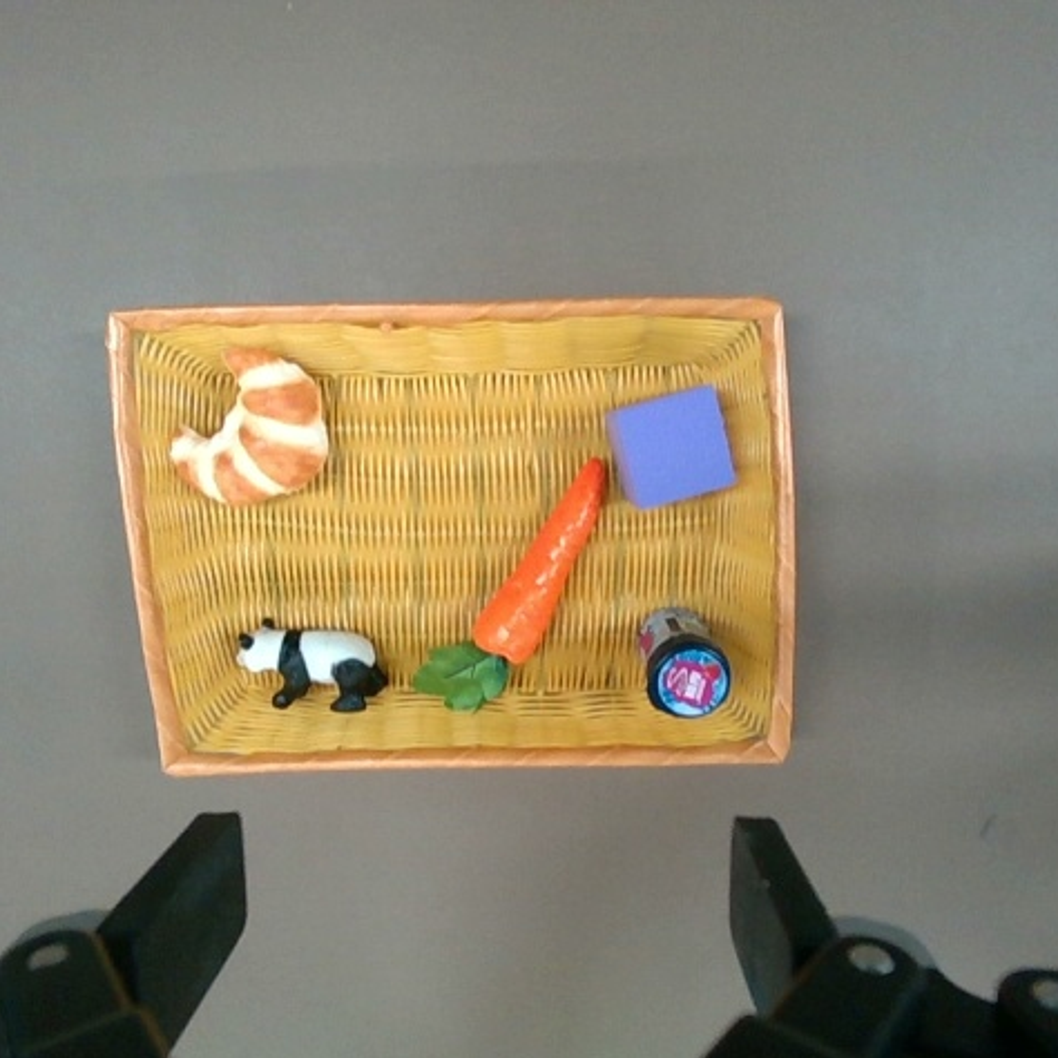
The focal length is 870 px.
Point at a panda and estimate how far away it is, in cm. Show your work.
Location: (306, 657)
Opposite edges: (238, 658), (385, 682)
Apparent size = √((385 − 238)² + (682 − 658)²) = 149 px
Actual size ≈ 9.6 cm
Depth = focal length × actual size / apparent size = 870 × 9.6 / 149 = 56.1 cm
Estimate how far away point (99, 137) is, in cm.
54.1
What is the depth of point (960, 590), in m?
0.592
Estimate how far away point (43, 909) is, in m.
0.618
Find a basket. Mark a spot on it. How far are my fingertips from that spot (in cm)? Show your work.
Where the fingertips would meet: at (486, 872), depth ≈ 16.4 cm
Basket: at (467, 411), depth ≈ 56.7 cm
Forward = object depth − fingertip depth = 56.7 − 16.4 = 40.3 cm
Right of the fingertips ≈ -3.7 cm
Down from the fingertips ≈ -15.0 cm
Straight-line distance = √(forward² + right² + down²) = √(40.3² + (-3.7)² + (-15.0)²) = 43.2 cm
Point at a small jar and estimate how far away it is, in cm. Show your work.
Location: (690, 670)
Opposite edges: (647, 669), (724, 654)
Apparent size = √((724 − 647)² + (669 − 654)²) = 78 px
Actual size ≈ 4.5 cm
Depth = focal length × actual size / apparent size = 870 × 4.5 / 78 = 50.2 cm
